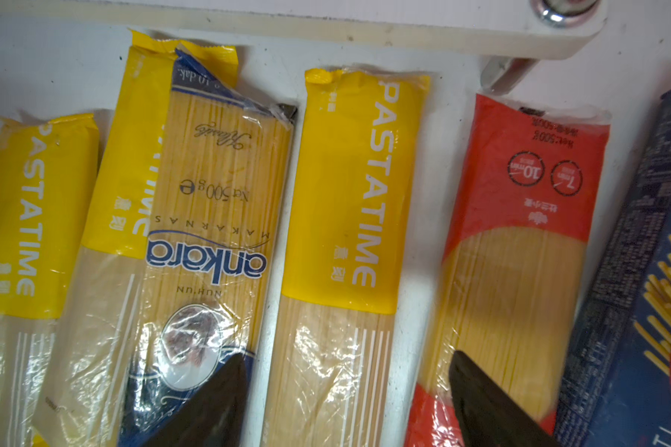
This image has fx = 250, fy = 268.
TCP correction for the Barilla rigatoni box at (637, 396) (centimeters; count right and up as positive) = 16.4, -5.5
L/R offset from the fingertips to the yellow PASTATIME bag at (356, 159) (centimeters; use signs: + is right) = 1.1
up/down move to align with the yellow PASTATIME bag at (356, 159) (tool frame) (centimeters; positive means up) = 4.7
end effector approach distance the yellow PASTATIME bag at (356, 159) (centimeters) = 10.7
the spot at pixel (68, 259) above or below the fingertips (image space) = above
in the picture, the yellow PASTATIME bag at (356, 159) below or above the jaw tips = above
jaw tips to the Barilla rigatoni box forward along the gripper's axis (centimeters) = 2.0
